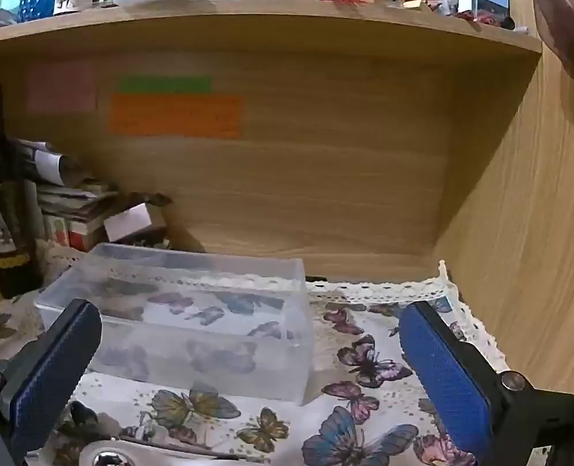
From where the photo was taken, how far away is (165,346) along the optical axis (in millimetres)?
276

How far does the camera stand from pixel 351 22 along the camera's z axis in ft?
0.875

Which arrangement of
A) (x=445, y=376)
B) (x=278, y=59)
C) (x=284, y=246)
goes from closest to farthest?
(x=445, y=376)
(x=278, y=59)
(x=284, y=246)

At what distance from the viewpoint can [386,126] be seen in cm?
48.6

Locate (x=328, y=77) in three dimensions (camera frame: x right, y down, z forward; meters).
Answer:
(0.062, -0.215, 0.463)

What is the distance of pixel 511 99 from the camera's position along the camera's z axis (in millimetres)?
321

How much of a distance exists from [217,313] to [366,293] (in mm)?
203

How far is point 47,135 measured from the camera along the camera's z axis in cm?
48.5

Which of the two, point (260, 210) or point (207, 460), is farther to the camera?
point (260, 210)

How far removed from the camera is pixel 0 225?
342mm

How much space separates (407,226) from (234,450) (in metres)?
0.412

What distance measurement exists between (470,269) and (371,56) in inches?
12.30

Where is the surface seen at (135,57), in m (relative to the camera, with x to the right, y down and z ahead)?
(-0.220, -0.258, 0.448)

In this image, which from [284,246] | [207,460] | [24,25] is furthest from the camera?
[284,246]

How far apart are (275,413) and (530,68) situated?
0.413 m

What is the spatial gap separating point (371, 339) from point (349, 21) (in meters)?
0.334

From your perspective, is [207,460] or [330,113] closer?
[207,460]

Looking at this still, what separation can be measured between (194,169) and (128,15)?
28.0 centimetres

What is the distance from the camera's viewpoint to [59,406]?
71 mm

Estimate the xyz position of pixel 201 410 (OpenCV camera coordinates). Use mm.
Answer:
(-71, 156, 279)

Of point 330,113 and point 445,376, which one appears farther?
point 330,113

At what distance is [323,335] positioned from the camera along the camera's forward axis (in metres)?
0.399

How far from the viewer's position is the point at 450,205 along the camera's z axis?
1.595 feet
